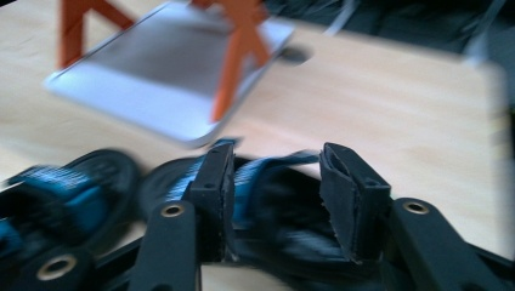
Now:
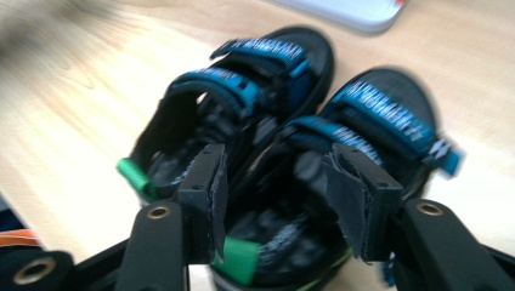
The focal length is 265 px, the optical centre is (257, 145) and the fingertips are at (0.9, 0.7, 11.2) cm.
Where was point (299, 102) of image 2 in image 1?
[97, 225]
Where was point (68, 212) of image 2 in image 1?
out of view
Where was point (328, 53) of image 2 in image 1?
[134, 172]
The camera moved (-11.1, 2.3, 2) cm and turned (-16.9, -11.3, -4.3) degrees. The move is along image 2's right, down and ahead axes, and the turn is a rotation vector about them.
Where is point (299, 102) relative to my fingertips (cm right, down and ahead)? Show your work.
Same point in image 1: (97, 225)
Lens distortion: small
With the camera's turn undone = (97, 225) rotated by (16.9, 11.3, 4.3) degrees = (164, 132)
Disparity in x = 164 - 299 = -135 px
Pixels from centre = 164 - 257 = -93 px
Depth = (focal length * move right - pixels from centre * move ahead) / disparity = (265 * (-11.1) - (-93) * 2) / (-135) = (-2941.5 - (-186)) / (-135) = -2755.5 / (-135) = 20.4 cm
Right of the camera = (x - centre x) * depth / focal length = (299 - 257) * 20.4 / 265 = 3.2 cm
Down from the camera = (y - centre y) * depth / focal length = (102 - 145) * 20.4 / 265 = -3.3 cm
From the fingertips = (right, down, depth) - fingertips = (3.2, -3.3, 20.4) - (0.9, 0.7, 11.2) = (2.3, -4.0, 9.2) cm
Would the fingertips close on that exact spot? no
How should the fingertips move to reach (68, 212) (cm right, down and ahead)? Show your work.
Same point in image 1: out of view, so can't triangulate
Depth ≈ 21.9 cm
Right of the camera ≈ -15.8 cm
Down from the camera ≈ 5.7 cm
From the fingertips = (right, down, depth) - fingertips = (-15.8, 5.7, 21.9) - (0.9, 0.7, 11.2) = (-16.7, 5.0, 10.7) cm
Would the fingertips close on that exact spot? no
